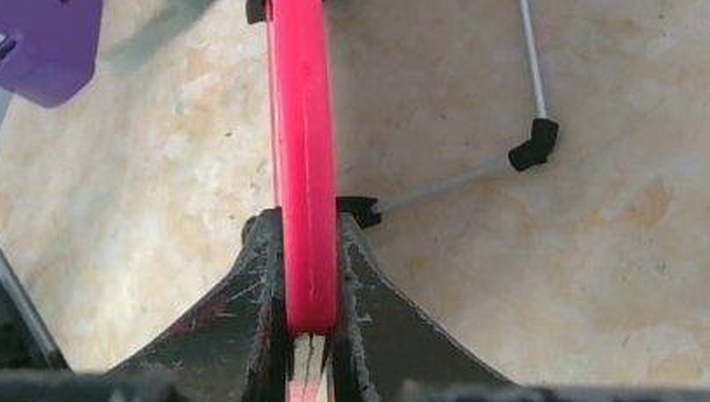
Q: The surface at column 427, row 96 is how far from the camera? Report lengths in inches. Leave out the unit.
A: 14.8
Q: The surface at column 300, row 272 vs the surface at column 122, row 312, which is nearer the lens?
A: surface at column 300, row 272
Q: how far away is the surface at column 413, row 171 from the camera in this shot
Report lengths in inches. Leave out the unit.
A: 14.6
